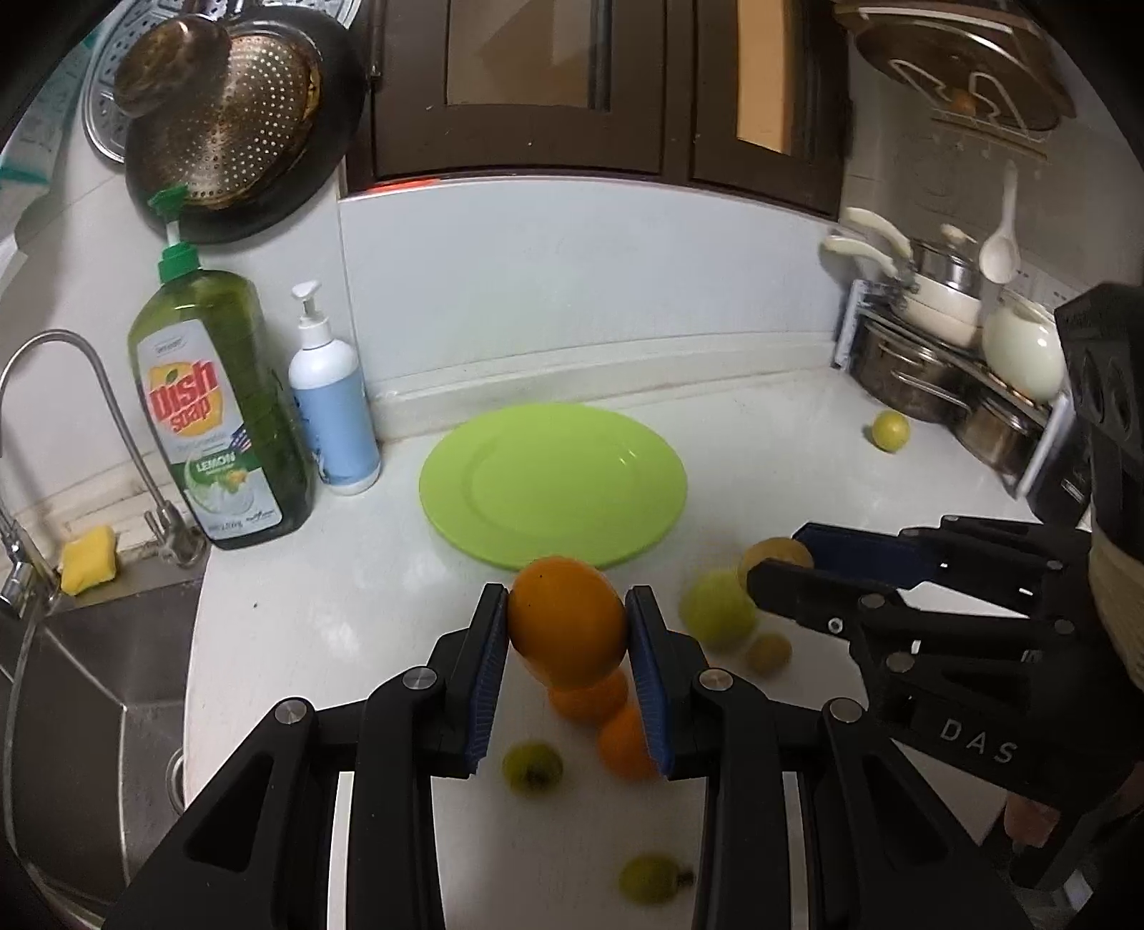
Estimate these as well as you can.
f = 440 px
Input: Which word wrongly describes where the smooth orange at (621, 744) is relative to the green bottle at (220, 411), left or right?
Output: left
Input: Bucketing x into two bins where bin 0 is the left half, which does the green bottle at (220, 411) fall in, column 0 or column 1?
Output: column 0
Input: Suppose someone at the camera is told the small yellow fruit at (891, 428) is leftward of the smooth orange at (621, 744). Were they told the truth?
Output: no
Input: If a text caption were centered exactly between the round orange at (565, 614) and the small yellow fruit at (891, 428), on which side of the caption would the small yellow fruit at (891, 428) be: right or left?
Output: right
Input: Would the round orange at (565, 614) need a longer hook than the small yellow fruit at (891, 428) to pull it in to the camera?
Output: no
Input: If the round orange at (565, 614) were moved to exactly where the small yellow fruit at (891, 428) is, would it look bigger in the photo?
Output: no
